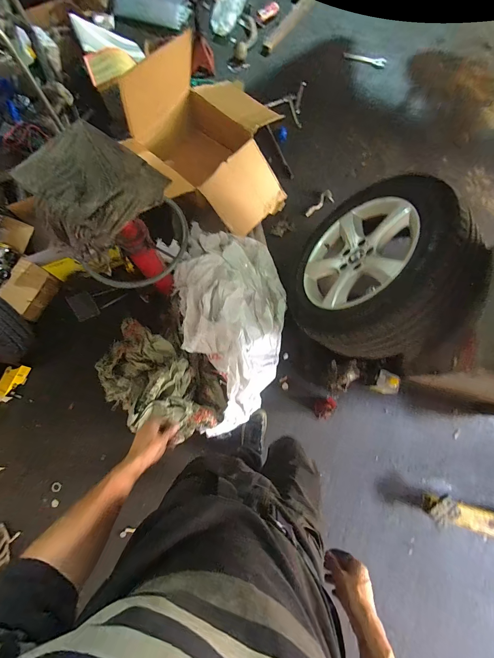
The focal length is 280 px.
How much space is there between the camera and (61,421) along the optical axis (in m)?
1.466

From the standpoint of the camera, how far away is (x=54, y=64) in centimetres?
164.9

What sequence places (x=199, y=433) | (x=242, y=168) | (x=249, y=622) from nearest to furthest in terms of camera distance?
(x=249, y=622)
(x=199, y=433)
(x=242, y=168)

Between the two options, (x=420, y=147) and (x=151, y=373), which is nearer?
(x=151, y=373)

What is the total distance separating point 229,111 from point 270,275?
3.118 ft

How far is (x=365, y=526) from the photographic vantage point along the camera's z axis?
1291 mm

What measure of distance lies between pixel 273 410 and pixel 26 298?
125.5 cm

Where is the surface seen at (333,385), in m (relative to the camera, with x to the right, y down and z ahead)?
(0.425, 0.276, 1.385)

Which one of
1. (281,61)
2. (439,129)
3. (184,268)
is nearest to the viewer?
(184,268)

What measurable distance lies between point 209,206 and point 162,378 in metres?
0.949

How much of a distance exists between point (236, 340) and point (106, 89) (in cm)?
187.1

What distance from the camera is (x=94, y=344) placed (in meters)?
1.537

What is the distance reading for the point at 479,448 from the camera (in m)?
1.404

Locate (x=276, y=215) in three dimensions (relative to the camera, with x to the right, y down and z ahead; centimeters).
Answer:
(17.6, -66.9, 167.5)

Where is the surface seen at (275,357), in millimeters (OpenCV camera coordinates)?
(134, 136, 1349)

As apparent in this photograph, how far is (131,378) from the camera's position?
4.178ft

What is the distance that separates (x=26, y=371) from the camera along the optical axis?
53.73 inches

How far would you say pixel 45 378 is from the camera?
142.8cm

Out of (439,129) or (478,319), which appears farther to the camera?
(439,129)

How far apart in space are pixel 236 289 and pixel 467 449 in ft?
4.493

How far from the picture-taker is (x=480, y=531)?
1.285 meters

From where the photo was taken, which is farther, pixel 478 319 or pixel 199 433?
pixel 199 433

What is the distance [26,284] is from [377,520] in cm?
190.3
